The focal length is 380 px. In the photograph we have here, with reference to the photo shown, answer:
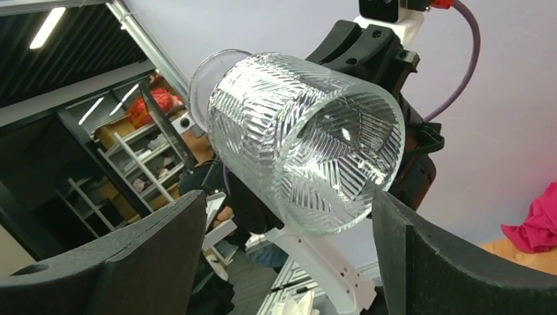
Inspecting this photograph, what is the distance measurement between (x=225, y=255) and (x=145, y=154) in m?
1.415

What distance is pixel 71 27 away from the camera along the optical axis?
3.565 m

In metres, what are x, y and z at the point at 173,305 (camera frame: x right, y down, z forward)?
(-0.030, 0.043, 0.113)

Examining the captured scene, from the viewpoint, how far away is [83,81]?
4.369 meters

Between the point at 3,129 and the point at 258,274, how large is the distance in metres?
2.863

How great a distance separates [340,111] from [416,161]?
9.30 inches

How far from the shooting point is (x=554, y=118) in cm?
65.2

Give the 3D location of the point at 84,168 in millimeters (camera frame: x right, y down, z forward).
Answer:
(-2142, 125, 4336)

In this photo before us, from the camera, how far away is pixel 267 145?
0.142 metres

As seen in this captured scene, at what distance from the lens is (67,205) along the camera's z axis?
4.283m

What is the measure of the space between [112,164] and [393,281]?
454.0 centimetres

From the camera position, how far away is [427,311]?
8.0 centimetres

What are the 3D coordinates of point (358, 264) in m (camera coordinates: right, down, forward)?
(0.210, 0.277, 0.982)

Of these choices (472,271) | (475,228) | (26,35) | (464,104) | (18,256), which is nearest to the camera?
(472,271)

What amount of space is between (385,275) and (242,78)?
0.101 meters

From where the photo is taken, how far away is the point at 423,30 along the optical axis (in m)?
0.676

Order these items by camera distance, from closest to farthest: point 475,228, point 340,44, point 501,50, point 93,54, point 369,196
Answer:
point 369,196
point 340,44
point 501,50
point 475,228
point 93,54

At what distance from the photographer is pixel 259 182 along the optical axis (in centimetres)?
15.3

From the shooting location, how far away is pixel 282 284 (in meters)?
1.213

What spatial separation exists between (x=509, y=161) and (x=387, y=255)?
73.3cm

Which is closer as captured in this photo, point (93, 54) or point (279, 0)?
point (279, 0)

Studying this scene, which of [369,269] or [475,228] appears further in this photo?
[369,269]

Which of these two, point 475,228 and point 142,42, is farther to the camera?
point 142,42
